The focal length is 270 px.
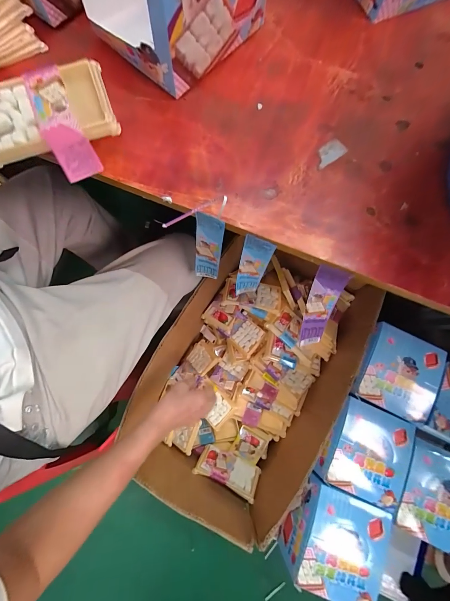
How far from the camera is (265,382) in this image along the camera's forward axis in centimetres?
62.1

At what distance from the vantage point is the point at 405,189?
306mm

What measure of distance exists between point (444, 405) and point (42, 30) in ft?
2.93

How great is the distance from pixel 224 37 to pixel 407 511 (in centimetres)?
80.1

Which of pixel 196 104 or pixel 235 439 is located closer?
pixel 196 104

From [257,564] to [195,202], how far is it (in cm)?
106.5

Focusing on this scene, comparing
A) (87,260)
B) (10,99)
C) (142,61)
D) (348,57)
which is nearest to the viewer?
(10,99)

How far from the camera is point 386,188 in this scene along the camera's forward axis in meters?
0.31

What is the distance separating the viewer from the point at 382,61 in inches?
13.65

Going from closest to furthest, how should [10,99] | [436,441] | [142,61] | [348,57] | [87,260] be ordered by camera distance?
[10,99]
[142,61]
[348,57]
[436,441]
[87,260]

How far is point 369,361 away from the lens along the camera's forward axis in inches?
22.02

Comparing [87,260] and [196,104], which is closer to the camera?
[196,104]

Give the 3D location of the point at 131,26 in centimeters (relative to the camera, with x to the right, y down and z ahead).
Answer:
(-12.5, -36.7, 35.9)

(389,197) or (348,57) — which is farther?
(348,57)

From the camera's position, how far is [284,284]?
606mm

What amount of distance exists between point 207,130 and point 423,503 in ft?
2.38

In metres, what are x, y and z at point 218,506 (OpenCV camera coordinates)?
(-0.012, 0.393, 0.512)

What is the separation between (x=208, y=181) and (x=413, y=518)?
26.75 inches

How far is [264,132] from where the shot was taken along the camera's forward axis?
326 mm

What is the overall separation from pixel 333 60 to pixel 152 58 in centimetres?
22.8

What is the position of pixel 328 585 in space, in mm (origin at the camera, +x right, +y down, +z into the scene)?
(180, 495, 467)

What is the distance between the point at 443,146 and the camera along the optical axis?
31.8cm

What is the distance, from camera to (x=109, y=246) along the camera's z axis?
2.336 feet
